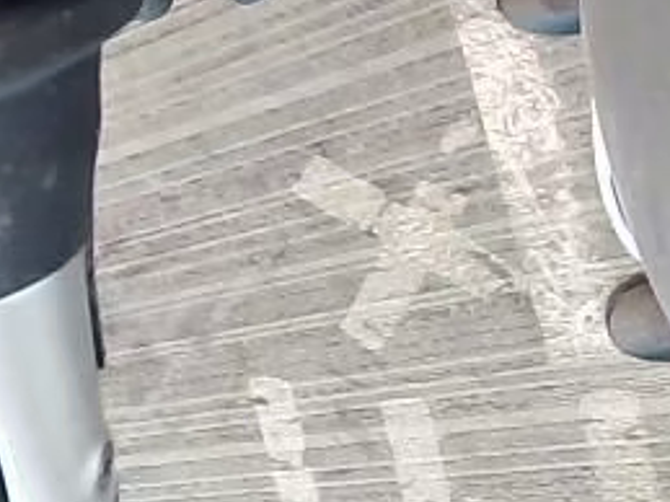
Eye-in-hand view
depth difference (pixel (143, 272) farther than pixel (518, 84)) ... 9.8cm
pixel (275, 456) depth ... 72.7cm
depth at pixel (552, 143) ... 62.2cm
pixel (487, 143) distance from pixel (518, 84) ... 4.7cm
pixel (487, 143) z distance from camera ... 62.8cm
depth of pixel (143, 29) ... 65.5cm
pixel (275, 417) z-depth ... 71.7cm
